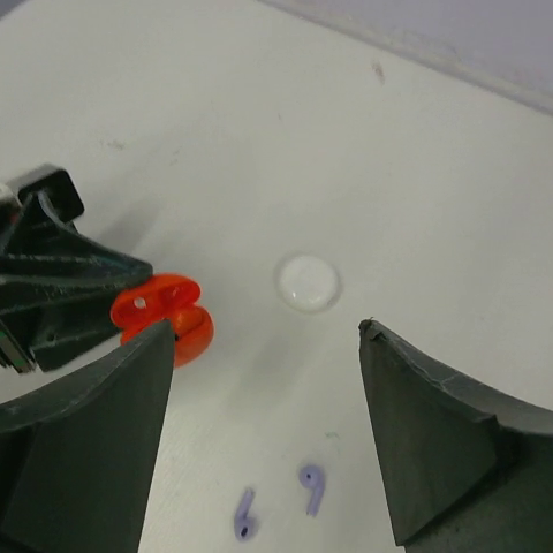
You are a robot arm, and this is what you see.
The distance between the camera and the purple earbud seen at (311, 475) comes out to thirty-two centimetres.
The left/right displacement of the purple earbud seen at (311, 475) relative to the tool tip is three centimetres right.
